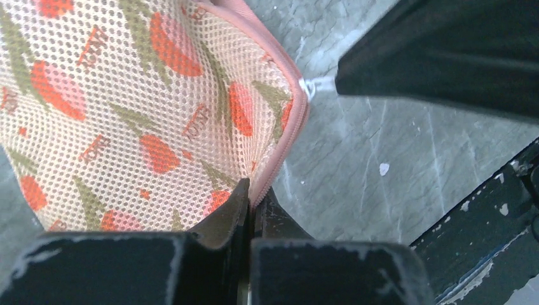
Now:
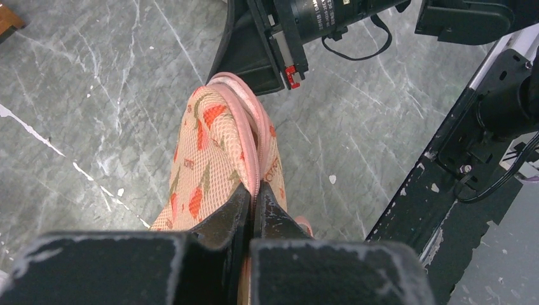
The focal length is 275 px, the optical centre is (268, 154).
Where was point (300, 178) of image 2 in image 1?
[340, 158]
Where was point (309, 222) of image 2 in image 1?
[332, 221]
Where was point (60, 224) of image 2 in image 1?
out of view
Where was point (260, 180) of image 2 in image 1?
moved
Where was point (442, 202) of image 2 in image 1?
[506, 229]
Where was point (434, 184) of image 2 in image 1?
[505, 205]
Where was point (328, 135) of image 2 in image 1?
[400, 103]
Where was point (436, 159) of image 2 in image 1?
[527, 175]
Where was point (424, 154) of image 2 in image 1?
[511, 163]
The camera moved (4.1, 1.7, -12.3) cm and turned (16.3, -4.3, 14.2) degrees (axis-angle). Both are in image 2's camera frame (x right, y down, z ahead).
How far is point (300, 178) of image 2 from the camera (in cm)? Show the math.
Same point in image 1: (340, 158)
Lens distortion: small
Corrected for the turn = (340, 158) rotated by (-16.3, 4.3, -14.2) degrees = (374, 217)
Shift in x = 374 - 300 = 74 px
Pixels from centre = 374 - 268 = 106 px
Depth = (focal length * move right - pixels from centre * move ahead) / shift = (275 * 4.1 - 106 * (-12.3)) / 74 = (1127.5 - (-1303.8)) / 74 = 2431.3 / 74 = 32.9 cm
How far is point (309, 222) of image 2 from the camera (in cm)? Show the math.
Same point in image 1: (332, 221)
Lens distortion: small
Corrected for the turn = (332, 221) rotated by (-16.3, 4.3, -14.2) degrees = (390, 291)
Shift in x = 390 - 309 = 81 px
Pixels from centre = 390 - 268 = 122 px
Depth = (focal length * move right - pixels from centre * move ahead) / shift = (275 * 4.1 - 122 * (-12.3)) / 81 = (1127.5 - (-1500.6)) / 81 = 2628.1 / 81 = 32.4 cm
